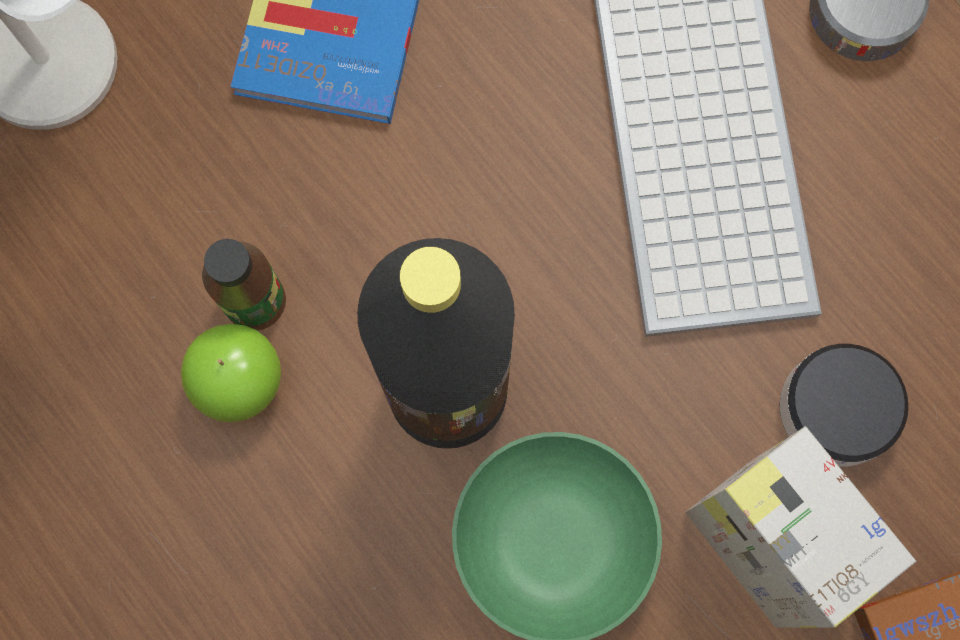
Along the optical axis, the spot at pixel (386, 412) lies beyond the box near (800, 536) by 0.179m.
Along the optical axis, the spot at pixel (792, 430) lies beyond the bottle near (439, 339) by 0.239m.
The depth at the bowl near (556, 537) is 0.910m.
The spot at pixel (557, 535) is at a depth of 0.910m.
Out of the spot at pixel (167, 30) and the spot at pixel (937, 601), the one further from the camera is the spot at pixel (167, 30).
